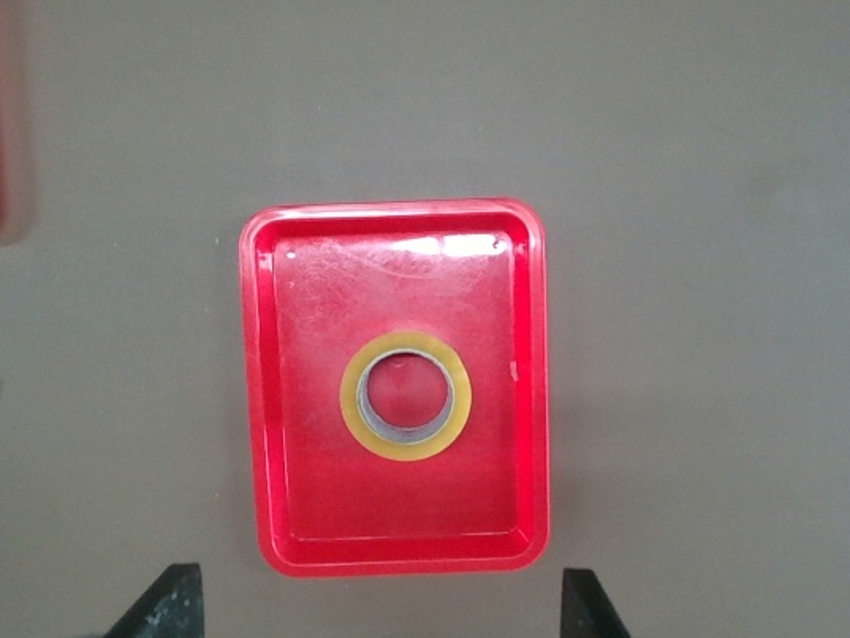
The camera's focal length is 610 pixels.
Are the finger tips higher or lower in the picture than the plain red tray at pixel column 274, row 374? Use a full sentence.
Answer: The finger tips are lower in the picture.
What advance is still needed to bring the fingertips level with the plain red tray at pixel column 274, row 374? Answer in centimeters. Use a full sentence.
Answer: In the gripper's forward direction, the gap from the tips to the plain red tray at pixel column 274, row 374 measures 40.5cm.
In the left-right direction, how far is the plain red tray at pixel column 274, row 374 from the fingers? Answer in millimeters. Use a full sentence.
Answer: The left/right gap between the gripper fingers and the plain red tray at pixel column 274, row 374 measures 127mm left.
